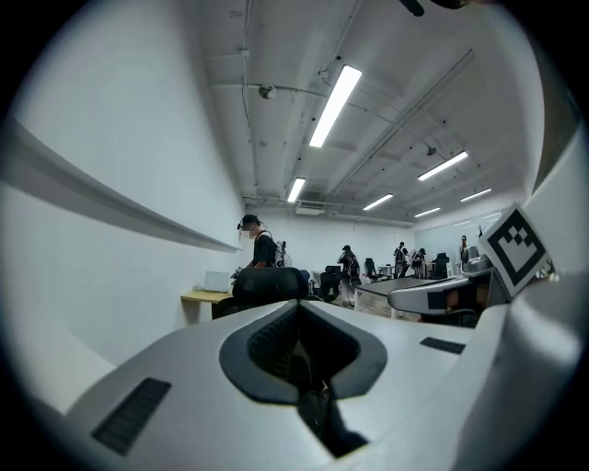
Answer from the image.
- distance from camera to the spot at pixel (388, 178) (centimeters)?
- 349.2 cm
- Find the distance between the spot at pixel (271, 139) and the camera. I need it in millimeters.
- 2185 mm
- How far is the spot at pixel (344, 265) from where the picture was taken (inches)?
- 114.3 in
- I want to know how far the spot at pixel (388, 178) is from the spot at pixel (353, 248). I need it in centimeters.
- 268.3 cm
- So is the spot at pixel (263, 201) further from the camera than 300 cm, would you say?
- Yep
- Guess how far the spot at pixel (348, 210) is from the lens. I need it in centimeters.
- 462.5 cm
